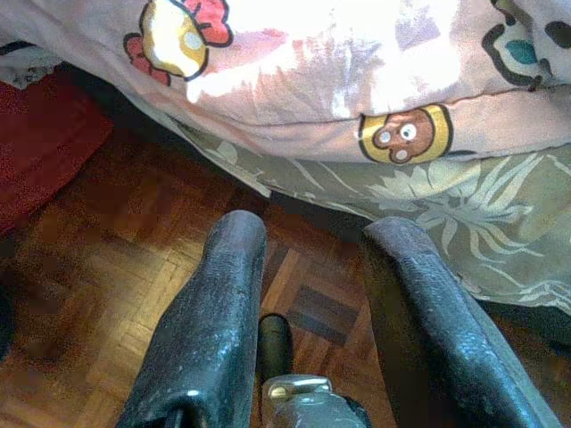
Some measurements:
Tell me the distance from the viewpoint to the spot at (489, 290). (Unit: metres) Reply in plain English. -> In this image, the depth of the spot at (489, 290) is roughly 0.432 metres.
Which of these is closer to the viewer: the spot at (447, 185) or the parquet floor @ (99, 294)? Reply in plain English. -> Out of the spot at (447, 185) and the parquet floor @ (99, 294), closest to the camera is the spot at (447, 185).
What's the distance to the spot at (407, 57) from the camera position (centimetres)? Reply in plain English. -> From where the picture was taken, the spot at (407, 57) is about 25.8 centimetres away.
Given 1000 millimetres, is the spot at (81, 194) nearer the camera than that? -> Yes
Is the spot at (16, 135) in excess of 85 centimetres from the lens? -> No
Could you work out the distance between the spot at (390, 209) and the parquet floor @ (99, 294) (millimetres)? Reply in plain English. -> Measured point to point, the spot at (390, 209) and the parquet floor @ (99, 294) are 566 millimetres apart.
